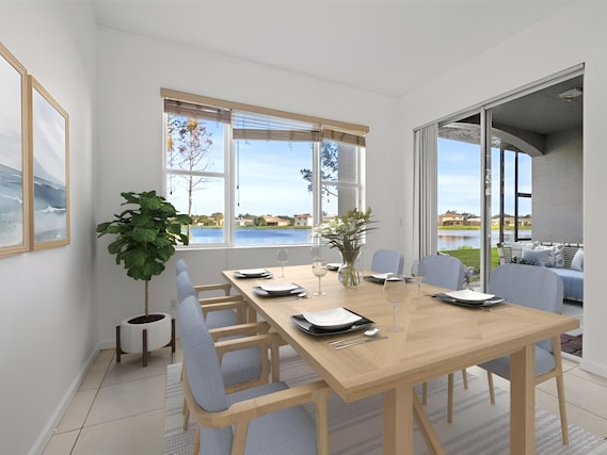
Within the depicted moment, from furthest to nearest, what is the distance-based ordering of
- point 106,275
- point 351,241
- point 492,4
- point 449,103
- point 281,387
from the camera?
point 449,103 → point 106,275 → point 492,4 → point 351,241 → point 281,387

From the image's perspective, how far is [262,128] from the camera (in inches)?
152

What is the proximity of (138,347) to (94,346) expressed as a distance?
0.57 m

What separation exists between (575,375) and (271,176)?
3.58m

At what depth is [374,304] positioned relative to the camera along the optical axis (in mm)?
1613

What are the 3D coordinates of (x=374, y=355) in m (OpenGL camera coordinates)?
(0.24, -0.43, -1.01)

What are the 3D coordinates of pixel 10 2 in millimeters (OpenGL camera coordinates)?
(-1331, 1025, -1454)

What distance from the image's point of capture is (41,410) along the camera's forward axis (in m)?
1.71

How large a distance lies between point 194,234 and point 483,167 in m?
3.45

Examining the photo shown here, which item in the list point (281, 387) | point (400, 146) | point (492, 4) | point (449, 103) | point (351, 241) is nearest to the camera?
point (281, 387)

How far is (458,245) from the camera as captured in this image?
3953mm

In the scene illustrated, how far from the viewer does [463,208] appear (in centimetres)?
380

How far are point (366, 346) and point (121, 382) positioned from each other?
2263 millimetres

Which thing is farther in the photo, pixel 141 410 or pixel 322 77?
pixel 322 77

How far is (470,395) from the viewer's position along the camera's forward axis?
2081mm

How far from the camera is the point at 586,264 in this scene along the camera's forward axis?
2463 mm

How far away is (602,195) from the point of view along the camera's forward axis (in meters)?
2.36

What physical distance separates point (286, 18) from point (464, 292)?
2.86m

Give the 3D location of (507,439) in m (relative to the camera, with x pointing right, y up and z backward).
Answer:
(1.12, -1.17, -1.63)

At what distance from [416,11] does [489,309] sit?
272 cm

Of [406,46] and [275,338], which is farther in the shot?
[406,46]

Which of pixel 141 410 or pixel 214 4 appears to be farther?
pixel 214 4

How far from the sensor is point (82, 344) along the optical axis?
2539 millimetres
